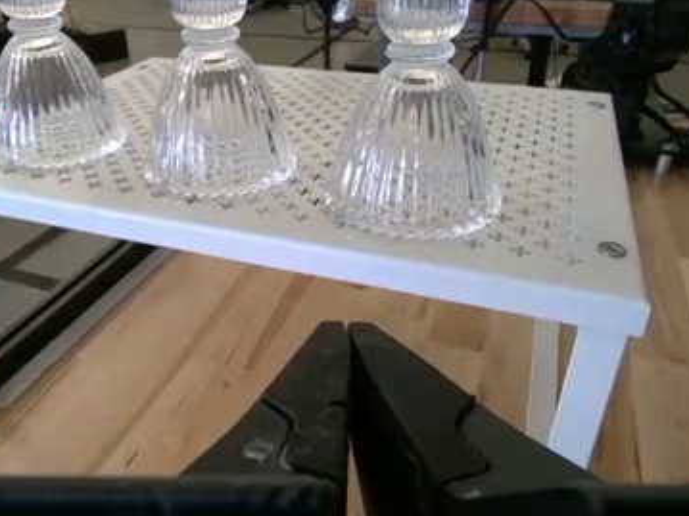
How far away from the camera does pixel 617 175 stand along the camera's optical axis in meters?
0.293

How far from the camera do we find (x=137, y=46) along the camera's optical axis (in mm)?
3511

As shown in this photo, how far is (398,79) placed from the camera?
23.6 cm

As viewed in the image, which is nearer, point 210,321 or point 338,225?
point 338,225

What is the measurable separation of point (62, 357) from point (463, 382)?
0.268m

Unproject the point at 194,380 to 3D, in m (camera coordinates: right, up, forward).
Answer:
(-0.098, -0.080, 0.397)

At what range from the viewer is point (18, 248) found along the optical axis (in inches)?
78.34

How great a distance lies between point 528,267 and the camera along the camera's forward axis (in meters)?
0.223

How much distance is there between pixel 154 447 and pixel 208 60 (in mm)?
218

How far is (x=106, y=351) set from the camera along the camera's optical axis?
0.415 meters

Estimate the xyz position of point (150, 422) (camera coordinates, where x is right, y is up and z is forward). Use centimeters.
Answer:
(-11.6, -9.9, 36.3)

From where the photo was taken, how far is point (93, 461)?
0.337 m

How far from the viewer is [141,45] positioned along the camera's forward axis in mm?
3544

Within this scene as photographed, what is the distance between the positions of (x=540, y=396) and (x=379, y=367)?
13.47 inches

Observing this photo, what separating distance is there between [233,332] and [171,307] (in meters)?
0.057

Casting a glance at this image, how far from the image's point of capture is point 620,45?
64.0 centimetres

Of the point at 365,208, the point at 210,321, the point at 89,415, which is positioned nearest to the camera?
the point at 365,208

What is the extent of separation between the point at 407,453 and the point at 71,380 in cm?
37.4

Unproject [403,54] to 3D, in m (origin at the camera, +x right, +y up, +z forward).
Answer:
(0.021, 0.075, 0.232)

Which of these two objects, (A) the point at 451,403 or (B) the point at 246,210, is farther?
(B) the point at 246,210

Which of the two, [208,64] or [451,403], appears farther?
[208,64]

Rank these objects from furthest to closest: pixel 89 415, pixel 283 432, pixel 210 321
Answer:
1. pixel 210 321
2. pixel 89 415
3. pixel 283 432

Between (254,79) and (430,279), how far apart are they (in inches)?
4.83
